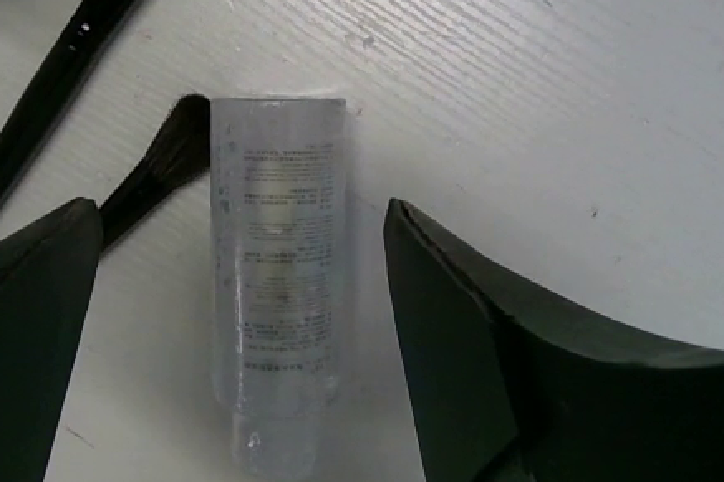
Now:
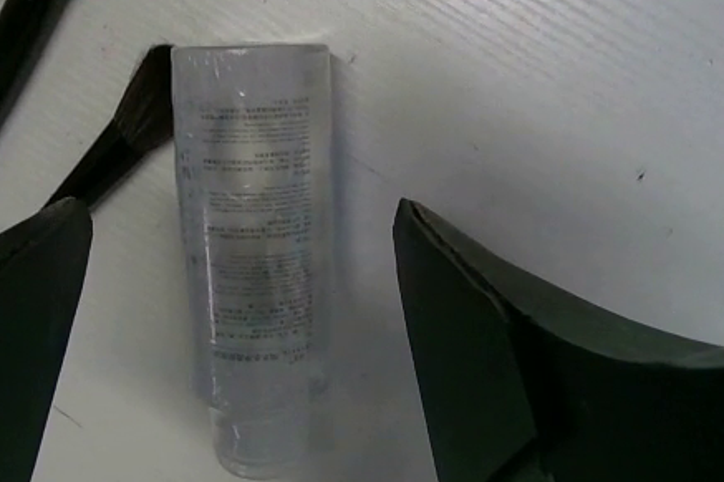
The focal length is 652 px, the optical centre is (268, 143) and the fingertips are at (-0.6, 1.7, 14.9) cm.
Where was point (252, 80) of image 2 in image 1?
[287, 128]
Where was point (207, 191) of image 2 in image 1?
[246, 221]
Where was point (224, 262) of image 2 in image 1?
[259, 283]
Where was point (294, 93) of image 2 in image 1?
[321, 140]
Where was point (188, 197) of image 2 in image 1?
[224, 228]
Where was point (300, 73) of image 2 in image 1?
[326, 123]
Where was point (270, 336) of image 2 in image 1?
[296, 349]
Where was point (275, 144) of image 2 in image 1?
[306, 182]
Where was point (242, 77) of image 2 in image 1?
[279, 125]
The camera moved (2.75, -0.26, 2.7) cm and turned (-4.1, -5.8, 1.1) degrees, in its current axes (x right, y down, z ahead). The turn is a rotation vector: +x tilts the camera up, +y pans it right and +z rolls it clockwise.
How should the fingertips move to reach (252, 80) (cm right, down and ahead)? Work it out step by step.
In image 1: (287, 128)
Lens distortion: small
With the camera's turn undone = (287, 128) rotated by (4.1, 5.8, -1.1) degrees = (353, 80)
Parallax in x = 353 - 252 = 101 px
Pixels from centre = 353 - 268 = 85 px
Depth = (focal length · move right - pixels from centre · move ahead) / parallax = (652 · 2.75 - 85 · 2.7) / 101 = (1793 - 229.5) / 101 = 1563.5 / 101 = 15.5 cm
Right of the camera = (x - centre x) · depth / focal length = (252 - 268) · 15.5 / 652 = -0.4 cm
Down from the camera = (y - centre y) · depth / focal length = (80 - 143) · 15.5 / 652 = -1.5 cm
Offset = (right, down, depth) - fingertips = (-0.4, -1.5, 15.5) - (-0.6, 1.7, 14.9) = (0.2, -3.2, 0.6) cm
Would closing now pinch that exact spot? no
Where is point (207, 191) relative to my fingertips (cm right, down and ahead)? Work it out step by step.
In image 1: (246, 221)
Lens distortion: small
With the camera's turn undone = (246, 221) rotated by (4.1, 5.8, -1.1) degrees = (313, 174)
Parallax in x = 313 - 207 = 106 px
Pixels from centre = 313 - 268 = 45 px
Depth = (focal length · move right - pixels from centre · move ahead) / parallax = (652 · 2.75 - 45 · 2.7) / 106 = (1793 - 121.5) / 106 = 1671.5 / 106 = 15.8 cm
Right of the camera = (x - centre x) · depth / focal length = (207 - 268) · 15.8 / 652 = -1.5 cm
Down from the camera = (y - centre y) · depth / focal length = (191 - 143) · 15.8 / 652 = 1.2 cm
Offset = (right, down, depth) - fingertips = (-1.5, 1.2, 15.8) - (-0.6, 1.7, 14.9) = (-0.9, -0.5, 0.9) cm
Would closing now pinch that exact spot? maybe
